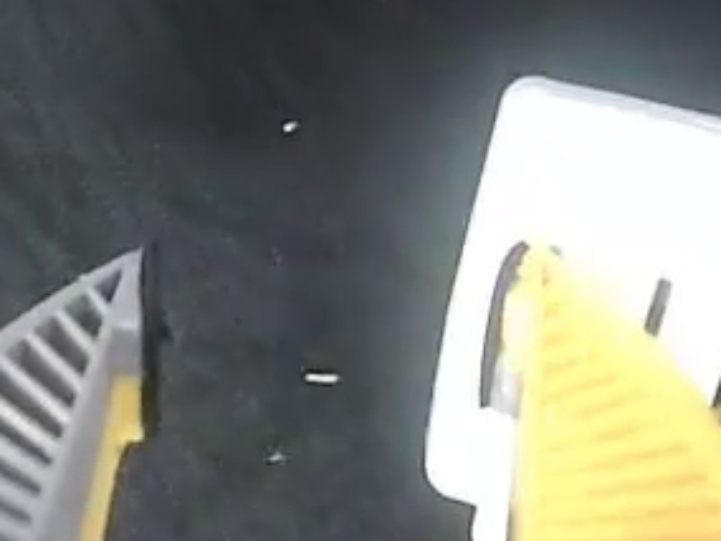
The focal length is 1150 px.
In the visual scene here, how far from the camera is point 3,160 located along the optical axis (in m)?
0.142

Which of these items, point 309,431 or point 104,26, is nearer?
point 104,26

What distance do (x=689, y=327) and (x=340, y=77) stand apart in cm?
5.1

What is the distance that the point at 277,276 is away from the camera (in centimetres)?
15.0

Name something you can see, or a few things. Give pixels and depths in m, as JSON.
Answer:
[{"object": "white two-slot block", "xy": [621, 233], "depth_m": 0.141}]

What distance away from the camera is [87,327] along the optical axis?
0.112m

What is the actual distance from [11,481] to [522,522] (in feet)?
0.132

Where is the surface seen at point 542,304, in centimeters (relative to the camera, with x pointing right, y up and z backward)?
(1.9, -0.3, -12.1)

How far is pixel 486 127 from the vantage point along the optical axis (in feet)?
0.475

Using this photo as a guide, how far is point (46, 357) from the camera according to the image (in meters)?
0.105

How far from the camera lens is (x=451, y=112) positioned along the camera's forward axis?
0.472ft

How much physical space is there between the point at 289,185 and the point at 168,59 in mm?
22

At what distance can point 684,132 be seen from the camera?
5.45 inches

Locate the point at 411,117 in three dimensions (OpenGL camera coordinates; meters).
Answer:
(0.006, 0.019, -0.144)

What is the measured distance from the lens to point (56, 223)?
14.6 cm

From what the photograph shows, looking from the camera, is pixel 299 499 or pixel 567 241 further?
pixel 299 499

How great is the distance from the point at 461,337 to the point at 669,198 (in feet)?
0.102
